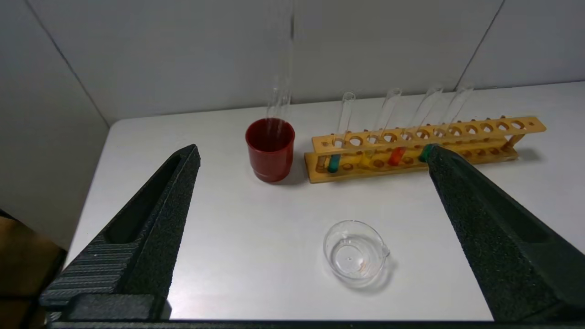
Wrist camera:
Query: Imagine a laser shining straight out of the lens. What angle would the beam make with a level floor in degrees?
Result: 53
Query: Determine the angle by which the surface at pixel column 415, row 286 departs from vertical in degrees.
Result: 90
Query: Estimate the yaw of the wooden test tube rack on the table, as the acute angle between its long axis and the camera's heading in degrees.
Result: 81
